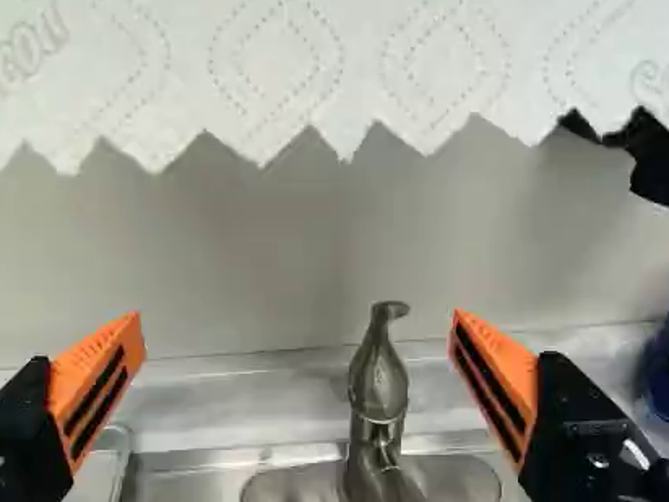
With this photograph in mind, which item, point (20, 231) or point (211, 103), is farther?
point (20, 231)

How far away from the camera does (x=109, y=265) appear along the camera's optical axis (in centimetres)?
34.1

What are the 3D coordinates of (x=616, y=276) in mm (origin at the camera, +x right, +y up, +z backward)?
(289, -26, -435)

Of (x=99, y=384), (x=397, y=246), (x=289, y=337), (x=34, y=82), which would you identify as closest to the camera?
(x=34, y=82)

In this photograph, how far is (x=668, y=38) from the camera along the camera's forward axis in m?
0.101

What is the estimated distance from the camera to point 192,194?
1.019ft

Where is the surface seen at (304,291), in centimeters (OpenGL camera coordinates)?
(-3.1, -4.0, -39.1)

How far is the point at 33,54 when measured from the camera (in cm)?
7.8

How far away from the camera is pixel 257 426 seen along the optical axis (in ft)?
1.502

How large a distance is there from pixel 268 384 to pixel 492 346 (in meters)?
0.325

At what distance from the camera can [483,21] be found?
9.2 cm

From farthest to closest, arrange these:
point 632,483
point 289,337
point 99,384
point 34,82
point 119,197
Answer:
point 289,337 → point 119,197 → point 99,384 → point 632,483 → point 34,82

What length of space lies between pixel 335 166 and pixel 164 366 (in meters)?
0.289

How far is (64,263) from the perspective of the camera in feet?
1.094

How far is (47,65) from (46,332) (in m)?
0.401

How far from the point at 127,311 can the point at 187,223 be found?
12.8 cm

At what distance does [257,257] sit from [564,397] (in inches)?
10.86

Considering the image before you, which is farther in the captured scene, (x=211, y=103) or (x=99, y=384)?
(x=99, y=384)

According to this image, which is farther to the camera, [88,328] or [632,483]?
[88,328]

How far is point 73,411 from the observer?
121 millimetres

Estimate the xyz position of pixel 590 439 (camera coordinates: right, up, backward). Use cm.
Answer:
(6.9, -5.1, -11.6)

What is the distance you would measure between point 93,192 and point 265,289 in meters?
0.177

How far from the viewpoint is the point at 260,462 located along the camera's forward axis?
0.433m
